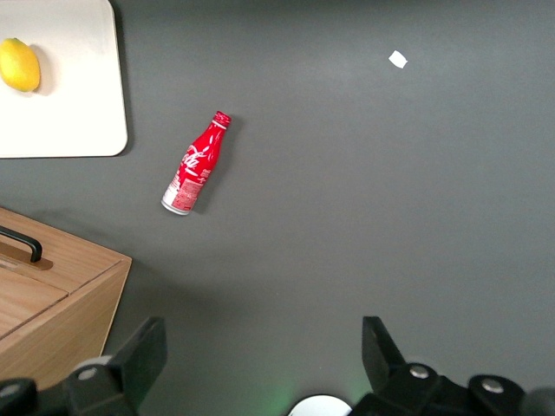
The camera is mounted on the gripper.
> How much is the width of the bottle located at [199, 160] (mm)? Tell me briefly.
The estimated width of the bottle located at [199, 160] is 49 mm.
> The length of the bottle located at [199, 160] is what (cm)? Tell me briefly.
In real life, the bottle located at [199, 160] is about 18 cm long.
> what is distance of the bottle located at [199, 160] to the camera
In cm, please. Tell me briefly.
The z-distance from the camera to the bottle located at [199, 160] is 55 cm.
